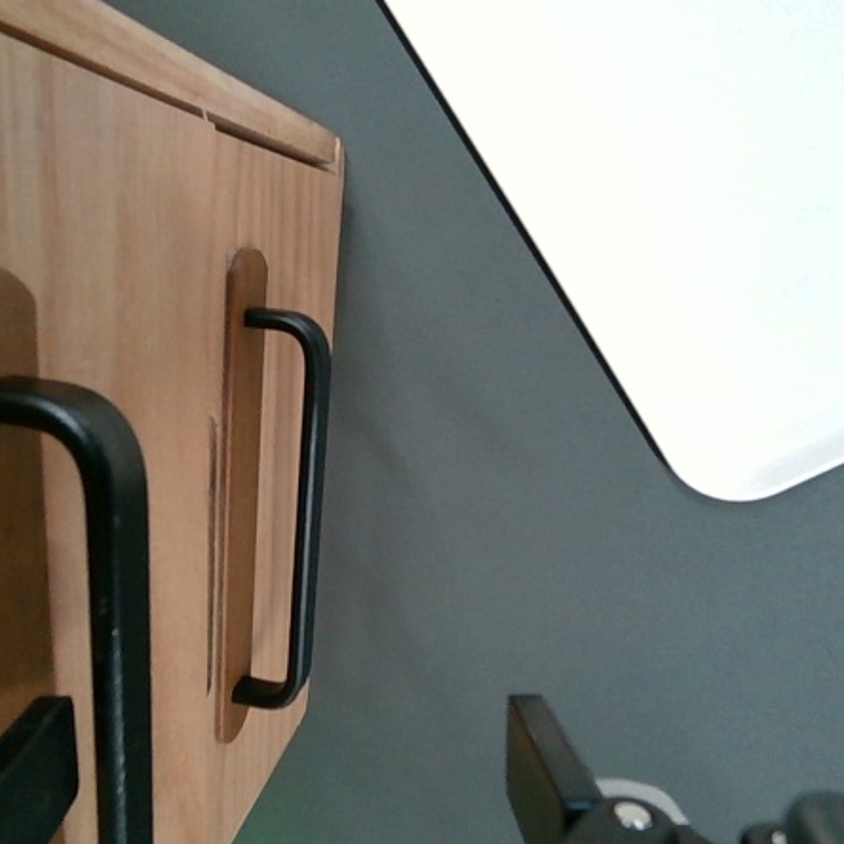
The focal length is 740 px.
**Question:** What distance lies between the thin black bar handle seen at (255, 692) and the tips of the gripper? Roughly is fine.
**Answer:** 17 centimetres

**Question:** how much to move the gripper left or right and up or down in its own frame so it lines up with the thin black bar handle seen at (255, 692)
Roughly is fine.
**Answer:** left 2 centimetres, down 7 centimetres

